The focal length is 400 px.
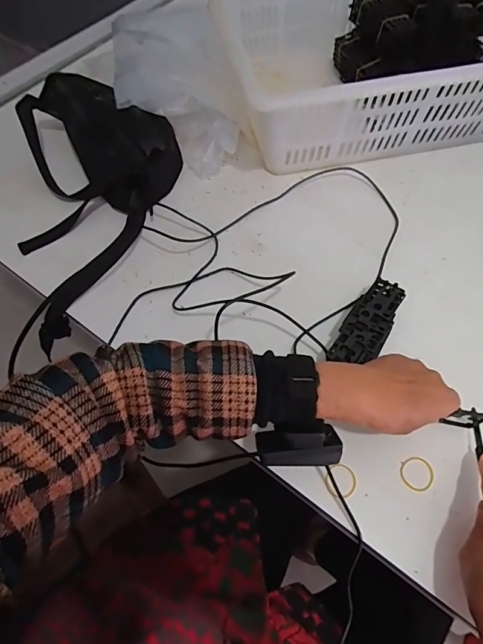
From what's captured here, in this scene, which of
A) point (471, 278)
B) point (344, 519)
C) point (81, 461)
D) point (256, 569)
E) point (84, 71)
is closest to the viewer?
point (81, 461)

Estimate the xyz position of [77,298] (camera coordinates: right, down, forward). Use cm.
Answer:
(-21.4, -3.0, 50.9)

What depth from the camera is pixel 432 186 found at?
0.60 m

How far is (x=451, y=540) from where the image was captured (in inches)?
14.37

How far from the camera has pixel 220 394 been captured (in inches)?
11.97

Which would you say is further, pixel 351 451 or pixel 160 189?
pixel 160 189

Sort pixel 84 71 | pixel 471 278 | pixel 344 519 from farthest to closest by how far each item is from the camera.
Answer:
pixel 84 71 > pixel 471 278 > pixel 344 519

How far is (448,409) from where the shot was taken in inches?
14.48

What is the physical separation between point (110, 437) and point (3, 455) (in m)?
0.07

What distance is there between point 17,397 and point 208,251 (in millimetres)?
336

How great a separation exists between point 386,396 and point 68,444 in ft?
0.80

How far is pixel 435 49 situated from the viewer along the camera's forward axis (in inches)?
27.19

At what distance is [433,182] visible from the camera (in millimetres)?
608

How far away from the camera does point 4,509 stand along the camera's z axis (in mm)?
206

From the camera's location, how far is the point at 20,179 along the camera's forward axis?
0.93 meters

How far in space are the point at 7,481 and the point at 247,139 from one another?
0.60 metres

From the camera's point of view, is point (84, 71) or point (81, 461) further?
point (84, 71)

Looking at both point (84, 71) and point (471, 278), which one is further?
point (84, 71)

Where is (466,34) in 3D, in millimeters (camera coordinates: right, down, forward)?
(375, -481, 687)

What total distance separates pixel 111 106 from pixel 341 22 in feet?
1.52

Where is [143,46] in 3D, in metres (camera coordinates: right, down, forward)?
(-0.156, -0.439, 0.637)

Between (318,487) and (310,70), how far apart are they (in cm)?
76.9

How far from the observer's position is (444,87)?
53.6 centimetres
